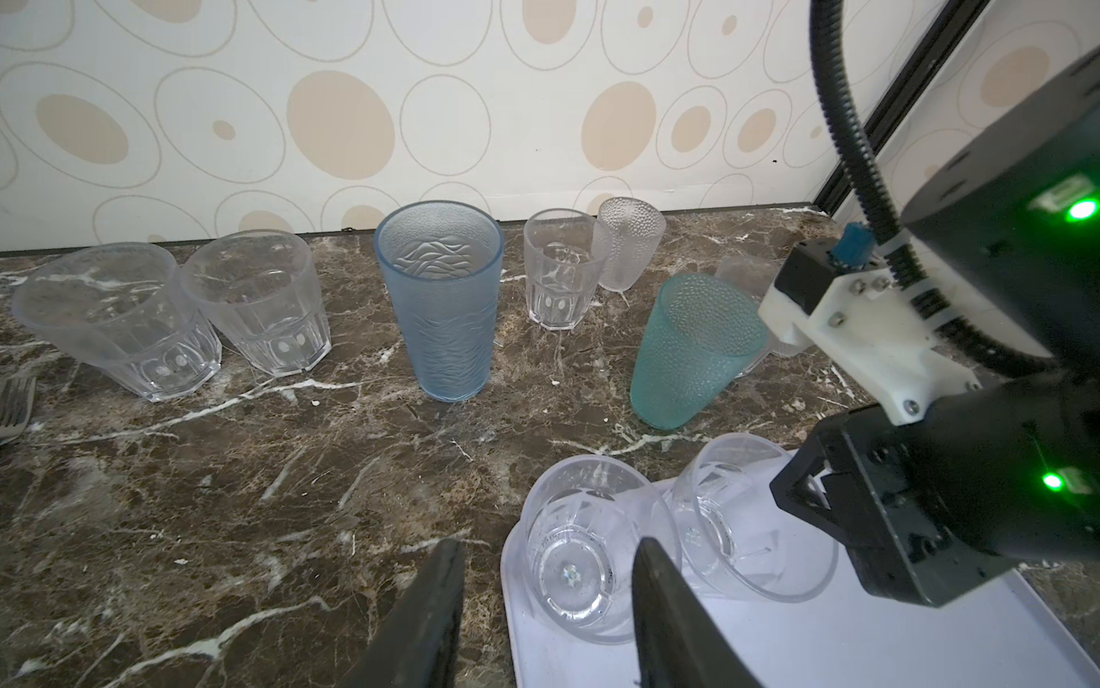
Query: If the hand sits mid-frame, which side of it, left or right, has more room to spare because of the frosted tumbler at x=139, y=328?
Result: right
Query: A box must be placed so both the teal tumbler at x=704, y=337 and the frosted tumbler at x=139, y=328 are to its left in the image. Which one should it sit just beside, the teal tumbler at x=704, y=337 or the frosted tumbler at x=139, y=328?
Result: the teal tumbler
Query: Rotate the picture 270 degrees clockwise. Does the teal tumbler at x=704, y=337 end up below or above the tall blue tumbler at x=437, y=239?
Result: above
